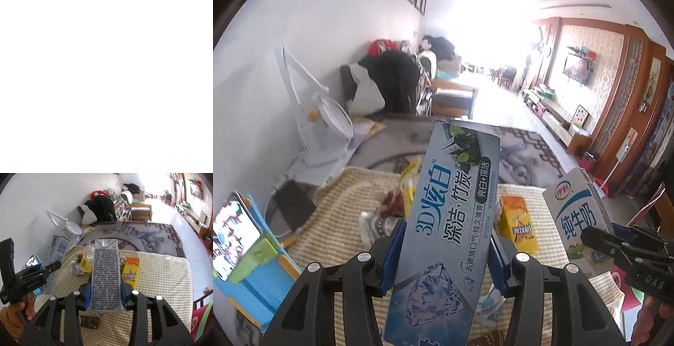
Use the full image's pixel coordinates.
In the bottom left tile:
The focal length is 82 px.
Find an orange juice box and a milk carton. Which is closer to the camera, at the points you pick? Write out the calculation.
Orange juice box: pixel (131, 271), depth ≈ 28.0 cm
Milk carton: pixel (105, 276), depth ≈ 10.3 cm
Depths: 10.3 < 28.0
Answer: milk carton
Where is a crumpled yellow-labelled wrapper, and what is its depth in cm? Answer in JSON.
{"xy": [85, 263], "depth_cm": 32.8}
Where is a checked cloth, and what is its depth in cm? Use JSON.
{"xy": [160, 274], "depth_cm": 26.9}
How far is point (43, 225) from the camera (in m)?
0.457
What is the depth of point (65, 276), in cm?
39.4
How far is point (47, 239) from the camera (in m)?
0.517
